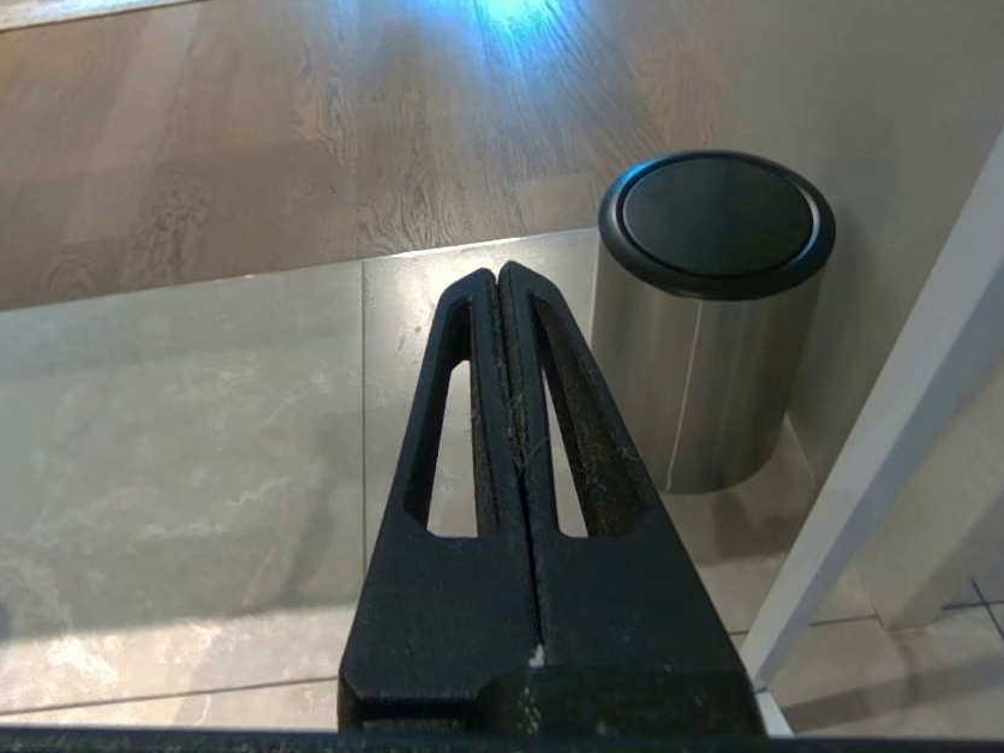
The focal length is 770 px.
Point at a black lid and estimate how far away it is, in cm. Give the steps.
Pixel: (719, 217)
Edge pixels: (599, 225), (834, 225)
Size in the image = 834 - 599 = 235 px
True size ≈ 20.1 cm
Distance = focal length × true size / size in the image = 770 × 20.1 / 235 = 65.9 cm
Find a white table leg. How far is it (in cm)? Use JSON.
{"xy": [986, 310], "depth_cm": 26.1}
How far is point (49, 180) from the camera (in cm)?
138.4
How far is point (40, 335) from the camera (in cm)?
112.5
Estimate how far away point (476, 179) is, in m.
1.249
